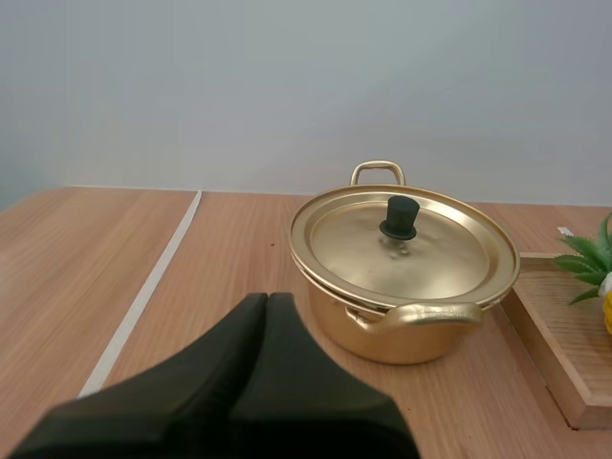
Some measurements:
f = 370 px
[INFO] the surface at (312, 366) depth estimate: 7.4 cm.
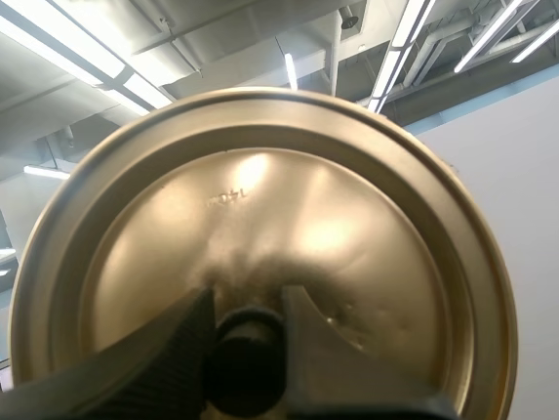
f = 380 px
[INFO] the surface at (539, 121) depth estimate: 49.7 cm.
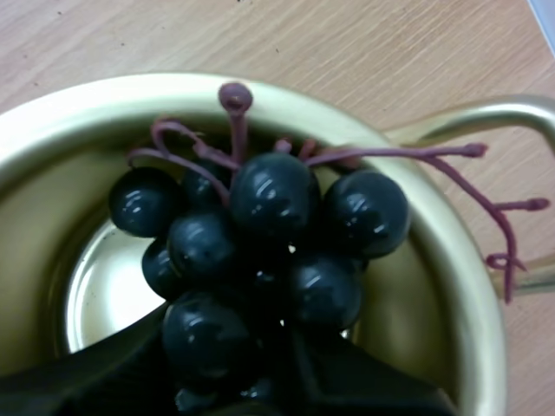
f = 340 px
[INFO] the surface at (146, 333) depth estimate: 8.1 cm.
